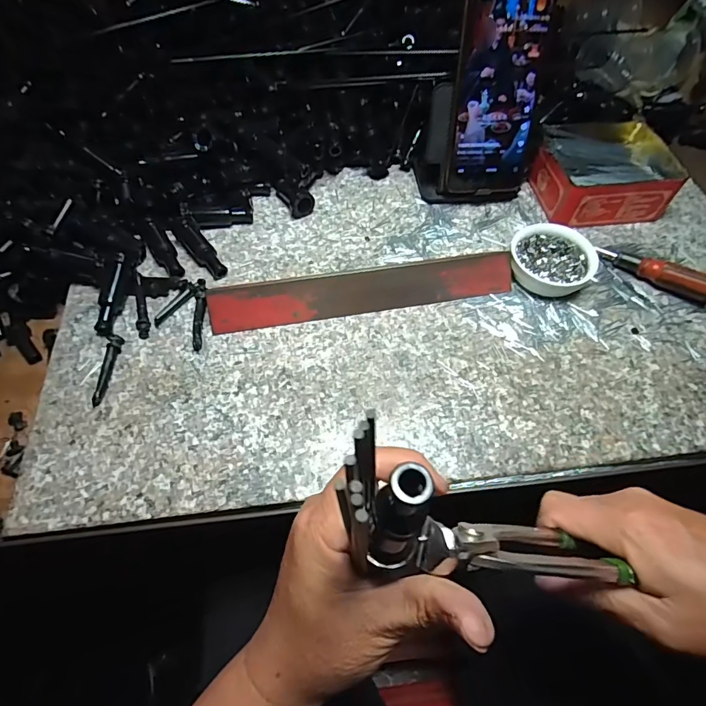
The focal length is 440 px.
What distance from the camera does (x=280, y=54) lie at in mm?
453

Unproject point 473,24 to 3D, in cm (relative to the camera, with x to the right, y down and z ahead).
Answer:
(10.1, -27.4, 37.0)

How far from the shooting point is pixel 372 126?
17.96 inches

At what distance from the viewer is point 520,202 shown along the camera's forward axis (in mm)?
469

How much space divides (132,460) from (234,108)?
374 mm

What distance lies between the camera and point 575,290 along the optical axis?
1.264 feet

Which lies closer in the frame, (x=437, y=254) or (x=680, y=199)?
(x=437, y=254)

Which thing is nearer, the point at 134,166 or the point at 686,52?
the point at 134,166

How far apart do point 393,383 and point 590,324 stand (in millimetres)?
182

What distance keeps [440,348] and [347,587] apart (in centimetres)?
21.9

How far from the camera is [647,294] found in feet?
1.317

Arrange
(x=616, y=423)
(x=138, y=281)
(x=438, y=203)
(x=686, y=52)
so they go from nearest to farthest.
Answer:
(x=616, y=423) < (x=138, y=281) < (x=438, y=203) < (x=686, y=52)

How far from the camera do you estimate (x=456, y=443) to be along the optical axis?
31.9 cm

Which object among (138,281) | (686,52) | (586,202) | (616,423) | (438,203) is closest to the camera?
(616,423)

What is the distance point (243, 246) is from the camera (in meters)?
0.421

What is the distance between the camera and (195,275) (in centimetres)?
39.9

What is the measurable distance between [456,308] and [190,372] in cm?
22.8

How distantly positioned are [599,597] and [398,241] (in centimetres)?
32.1

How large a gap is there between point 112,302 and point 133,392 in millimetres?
82

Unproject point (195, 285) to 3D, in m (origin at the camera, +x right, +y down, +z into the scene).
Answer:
(-0.136, -0.058, 0.382)

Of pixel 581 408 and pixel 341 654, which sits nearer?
pixel 341 654

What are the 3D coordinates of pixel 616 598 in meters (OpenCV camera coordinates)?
(0.128, 0.120, 0.216)

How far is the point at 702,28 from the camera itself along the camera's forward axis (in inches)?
21.43
